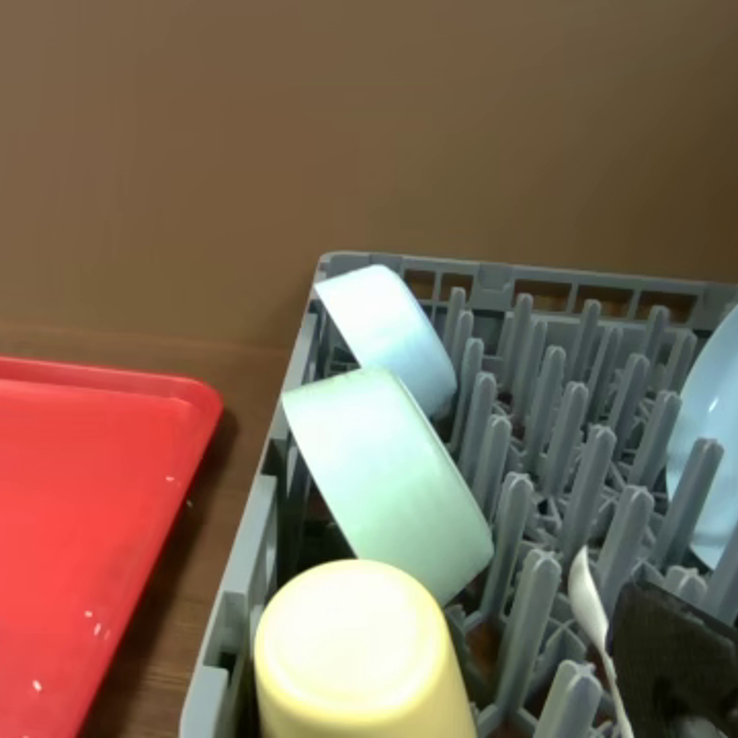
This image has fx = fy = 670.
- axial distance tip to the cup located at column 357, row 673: 5.8 cm
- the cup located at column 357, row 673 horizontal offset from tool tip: Right: 1.7 cm
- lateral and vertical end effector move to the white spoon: Right: 12.9 cm and down: 14.8 cm
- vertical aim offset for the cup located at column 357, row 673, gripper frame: Down: 8.0 cm
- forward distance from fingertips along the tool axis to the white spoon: 14.8 cm
